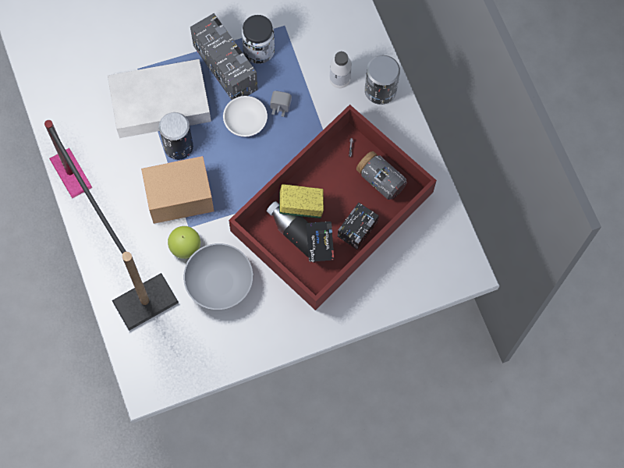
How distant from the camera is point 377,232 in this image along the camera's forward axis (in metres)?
2.824

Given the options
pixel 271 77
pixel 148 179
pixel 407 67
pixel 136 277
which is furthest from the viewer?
pixel 407 67

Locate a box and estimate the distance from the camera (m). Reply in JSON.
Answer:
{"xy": [157, 97], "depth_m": 2.867}

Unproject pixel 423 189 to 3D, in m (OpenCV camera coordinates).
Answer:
(0.241, -0.096, 2.781)

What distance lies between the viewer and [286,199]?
2760mm

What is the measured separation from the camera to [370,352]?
3.712 m

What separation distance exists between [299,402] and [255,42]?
121.7cm

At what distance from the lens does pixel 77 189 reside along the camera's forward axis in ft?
9.304

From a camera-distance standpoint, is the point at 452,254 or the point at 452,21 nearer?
the point at 452,254

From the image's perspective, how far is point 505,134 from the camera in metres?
2.932

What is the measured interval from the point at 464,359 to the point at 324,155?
1071 millimetres

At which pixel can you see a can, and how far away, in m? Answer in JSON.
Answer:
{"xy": [381, 79], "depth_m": 2.826}

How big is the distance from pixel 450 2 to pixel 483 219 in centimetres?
63.7

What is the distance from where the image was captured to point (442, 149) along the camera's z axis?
352.8 centimetres

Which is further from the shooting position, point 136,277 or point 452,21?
point 452,21

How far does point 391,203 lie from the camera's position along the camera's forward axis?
112.07 inches

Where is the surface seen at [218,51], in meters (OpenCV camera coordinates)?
(-0.210, -0.408, 2.861)

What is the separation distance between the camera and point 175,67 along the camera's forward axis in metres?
2.891

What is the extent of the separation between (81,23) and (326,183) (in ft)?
2.276
